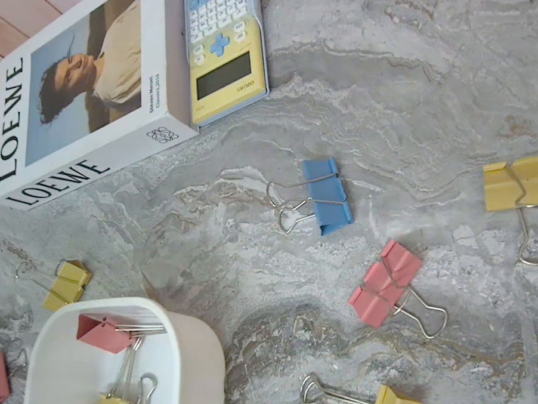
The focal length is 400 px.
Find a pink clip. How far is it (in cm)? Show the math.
Position in the image: (96, 332)
Endpoints: (78, 323), (129, 343)
Size in the image = √((129 − 78)² + (343 − 323)²) = 55 px
Physical size ≈ 4.3 cm
Distance from the camera = focal length × physical size ÷ size in the image = 400 × 4.3 ÷ 55 = 31.3 cm
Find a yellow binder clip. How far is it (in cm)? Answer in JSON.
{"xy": [526, 183], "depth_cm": 22.8}
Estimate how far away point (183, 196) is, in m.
0.372
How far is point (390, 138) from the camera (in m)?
0.291
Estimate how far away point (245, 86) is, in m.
0.341
